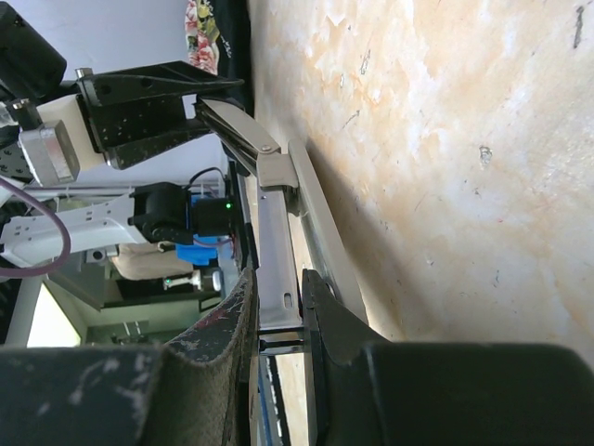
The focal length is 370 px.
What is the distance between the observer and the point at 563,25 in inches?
2.77

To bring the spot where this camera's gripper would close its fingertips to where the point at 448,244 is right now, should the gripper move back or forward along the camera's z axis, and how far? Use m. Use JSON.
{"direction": "back", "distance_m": 0.042}

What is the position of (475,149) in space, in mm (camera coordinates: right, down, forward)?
(47, -20, 95)

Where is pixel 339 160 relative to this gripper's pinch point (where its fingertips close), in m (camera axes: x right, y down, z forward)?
(0.025, -0.053, 0.035)

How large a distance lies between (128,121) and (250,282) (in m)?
0.24

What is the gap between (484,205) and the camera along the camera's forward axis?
93 millimetres

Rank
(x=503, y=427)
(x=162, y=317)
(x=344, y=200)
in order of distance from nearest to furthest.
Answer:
(x=503, y=427) < (x=344, y=200) < (x=162, y=317)

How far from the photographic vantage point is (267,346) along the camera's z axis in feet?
0.41

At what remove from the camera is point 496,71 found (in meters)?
0.09

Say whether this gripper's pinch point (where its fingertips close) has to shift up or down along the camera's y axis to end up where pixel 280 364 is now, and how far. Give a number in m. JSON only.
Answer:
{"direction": "down", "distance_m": 0.115}

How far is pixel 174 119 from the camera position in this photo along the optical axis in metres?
0.32

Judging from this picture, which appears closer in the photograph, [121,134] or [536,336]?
[536,336]

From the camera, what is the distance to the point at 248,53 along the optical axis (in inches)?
16.28

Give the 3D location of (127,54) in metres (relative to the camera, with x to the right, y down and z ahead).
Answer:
(-0.308, -0.312, 0.655)

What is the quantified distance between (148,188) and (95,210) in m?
0.08

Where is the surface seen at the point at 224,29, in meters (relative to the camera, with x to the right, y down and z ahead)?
(-0.089, -0.241, 0.442)

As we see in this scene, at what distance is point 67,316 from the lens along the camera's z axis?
16.644 ft

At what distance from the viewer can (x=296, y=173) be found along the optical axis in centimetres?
21.0

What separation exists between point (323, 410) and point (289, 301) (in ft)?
0.24

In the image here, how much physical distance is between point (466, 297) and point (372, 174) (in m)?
0.07

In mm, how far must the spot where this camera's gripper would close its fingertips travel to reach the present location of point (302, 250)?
109

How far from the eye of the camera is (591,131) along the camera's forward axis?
0.07 meters

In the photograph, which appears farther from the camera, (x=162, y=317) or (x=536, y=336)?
(x=162, y=317)

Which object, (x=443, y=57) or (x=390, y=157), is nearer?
(x=443, y=57)

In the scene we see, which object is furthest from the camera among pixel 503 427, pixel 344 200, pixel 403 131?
pixel 344 200

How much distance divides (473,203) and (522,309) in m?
0.03

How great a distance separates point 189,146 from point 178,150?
1.11 inches
